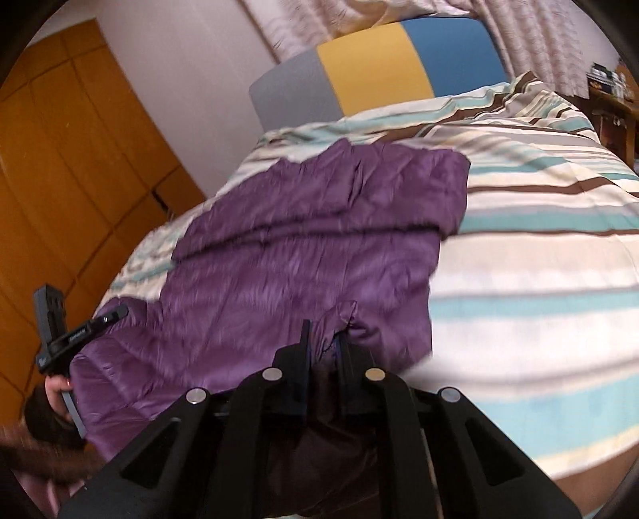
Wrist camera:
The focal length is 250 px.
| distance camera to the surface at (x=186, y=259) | 0.420 metres. |
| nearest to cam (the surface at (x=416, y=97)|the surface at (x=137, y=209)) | The surface at (x=416, y=97). |
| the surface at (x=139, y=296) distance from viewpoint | 0.467 metres. |
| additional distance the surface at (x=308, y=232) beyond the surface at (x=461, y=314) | 0.129 metres. |
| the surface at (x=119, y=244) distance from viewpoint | 1.106 metres. |
